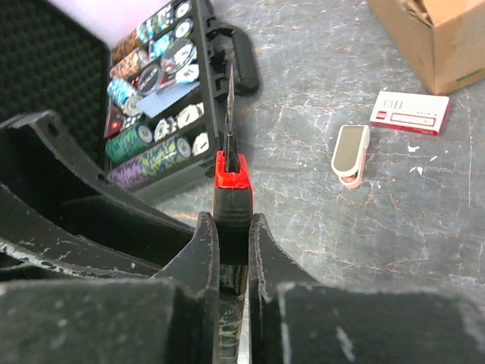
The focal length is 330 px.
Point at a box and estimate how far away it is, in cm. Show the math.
Pixel: (405, 111)
Opposite edges: (406, 130), (412, 94)
Size in pixels = sqrt((412 - 406)**2 + (130 - 94)**2) = 36 px
Actual size ~ 4.0 cm
Distance = focal length * actual size / size in pixels = 330 * 4.0 / 36 = 36.7 cm
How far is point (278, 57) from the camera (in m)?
0.472
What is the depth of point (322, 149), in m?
0.396
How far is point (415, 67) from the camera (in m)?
0.349
